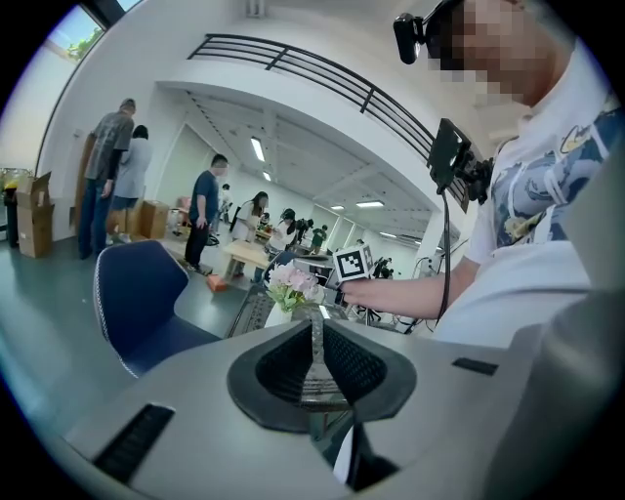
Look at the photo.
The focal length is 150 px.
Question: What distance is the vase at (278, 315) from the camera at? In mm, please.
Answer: 409mm.

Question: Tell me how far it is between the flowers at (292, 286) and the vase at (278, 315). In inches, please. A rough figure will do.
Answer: 5in.

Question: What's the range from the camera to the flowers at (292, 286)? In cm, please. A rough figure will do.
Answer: 38cm.

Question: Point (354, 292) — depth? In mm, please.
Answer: 331mm.

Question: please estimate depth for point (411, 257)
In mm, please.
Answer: 5330mm.

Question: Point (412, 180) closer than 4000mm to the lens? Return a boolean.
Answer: True

